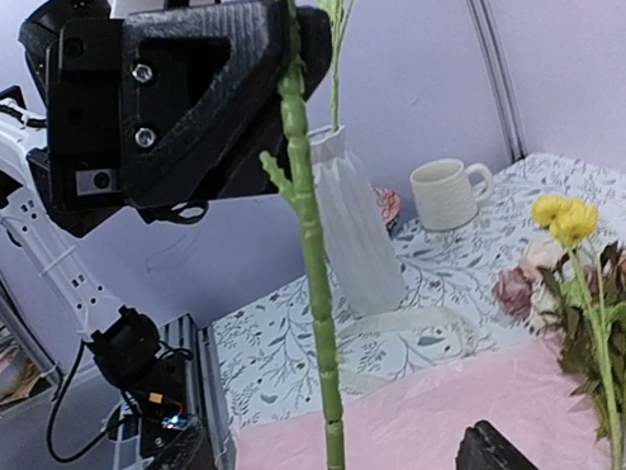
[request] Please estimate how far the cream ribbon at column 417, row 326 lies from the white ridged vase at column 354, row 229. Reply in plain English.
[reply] Around 13.9 cm.
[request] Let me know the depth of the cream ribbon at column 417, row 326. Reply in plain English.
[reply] It's 49.9 cm away.
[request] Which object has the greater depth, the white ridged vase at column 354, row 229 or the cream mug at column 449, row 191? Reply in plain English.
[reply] That's the cream mug.
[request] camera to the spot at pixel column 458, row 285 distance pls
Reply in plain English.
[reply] I'd estimate 53.5 cm.
